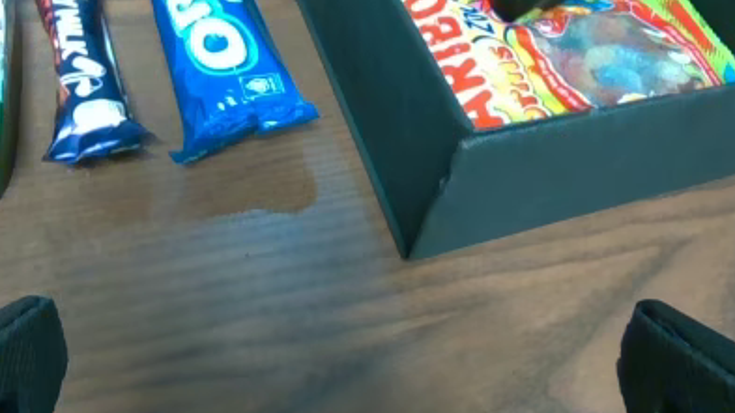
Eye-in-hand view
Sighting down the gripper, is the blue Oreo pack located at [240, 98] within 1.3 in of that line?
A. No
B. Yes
A

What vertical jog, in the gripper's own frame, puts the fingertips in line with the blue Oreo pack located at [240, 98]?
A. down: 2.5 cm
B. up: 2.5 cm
A

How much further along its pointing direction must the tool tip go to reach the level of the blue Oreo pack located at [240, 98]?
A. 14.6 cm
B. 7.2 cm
A

